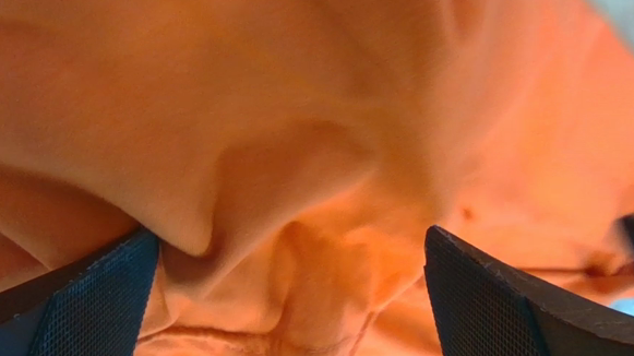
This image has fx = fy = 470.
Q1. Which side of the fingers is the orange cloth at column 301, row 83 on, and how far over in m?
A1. 0.004 meters right.

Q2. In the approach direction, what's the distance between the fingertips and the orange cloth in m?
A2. About 0.022 meters.

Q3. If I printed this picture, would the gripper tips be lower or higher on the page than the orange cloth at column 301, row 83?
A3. Lower.

